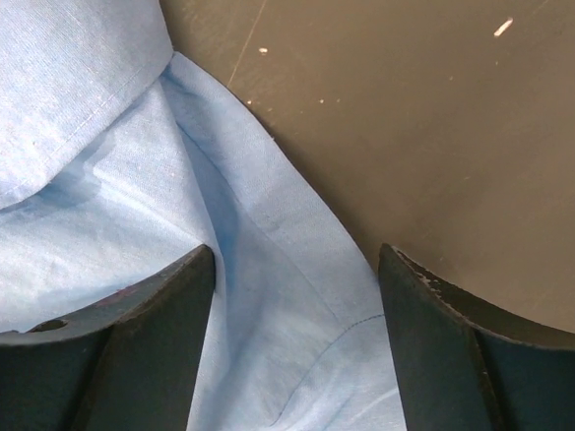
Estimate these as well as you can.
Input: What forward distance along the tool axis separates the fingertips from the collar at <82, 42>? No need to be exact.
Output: 4 cm
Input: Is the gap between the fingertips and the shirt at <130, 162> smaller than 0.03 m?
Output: no
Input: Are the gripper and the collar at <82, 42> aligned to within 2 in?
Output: no
